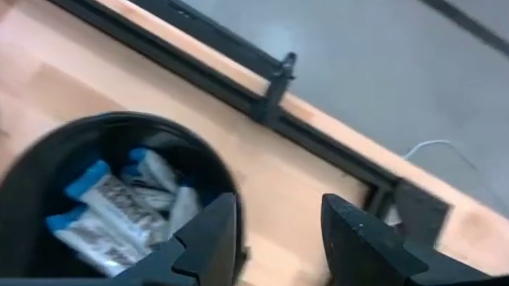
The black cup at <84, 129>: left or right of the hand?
Left.
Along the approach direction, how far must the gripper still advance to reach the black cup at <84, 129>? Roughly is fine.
0.11 m.
